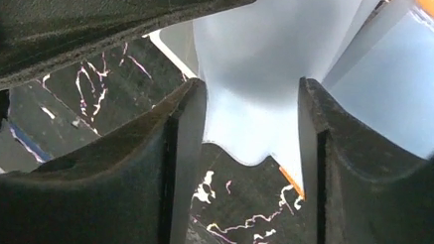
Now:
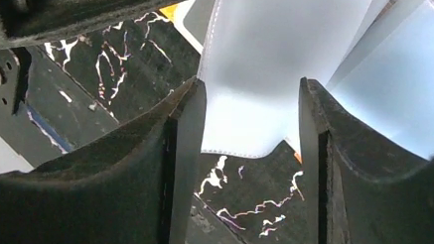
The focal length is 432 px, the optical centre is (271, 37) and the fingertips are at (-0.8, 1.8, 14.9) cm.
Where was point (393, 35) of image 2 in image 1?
[378, 46]
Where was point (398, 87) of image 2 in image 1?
[384, 99]
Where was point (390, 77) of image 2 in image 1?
[376, 89]
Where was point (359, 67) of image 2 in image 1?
[344, 79]
